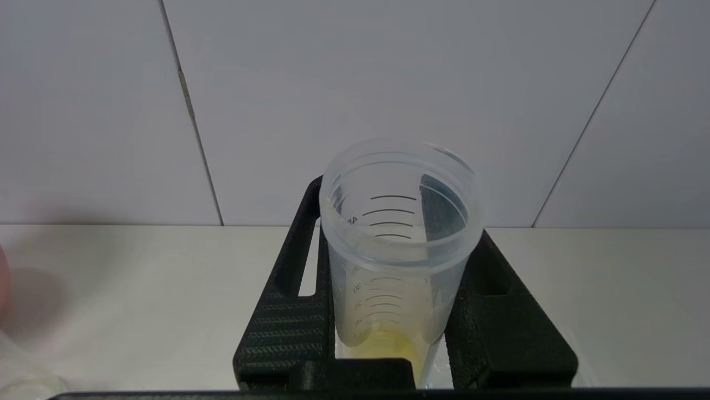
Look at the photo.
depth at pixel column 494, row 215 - 18 inches.
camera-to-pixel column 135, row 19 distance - 11 inches.
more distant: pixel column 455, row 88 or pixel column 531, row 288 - Pixel column 531, row 288.
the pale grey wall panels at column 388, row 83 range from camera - 13 inches.
